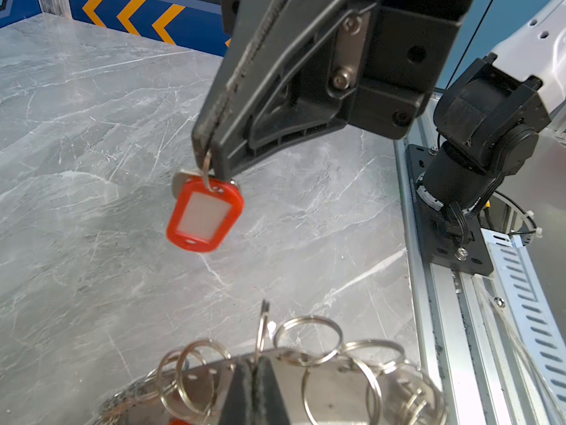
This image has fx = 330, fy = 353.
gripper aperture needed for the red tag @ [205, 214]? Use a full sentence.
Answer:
The width of the red tag @ [205, 214] is 19 millimetres.
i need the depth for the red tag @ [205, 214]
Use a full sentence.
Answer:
From the lens, the red tag @ [205, 214] is about 106 millimetres away.
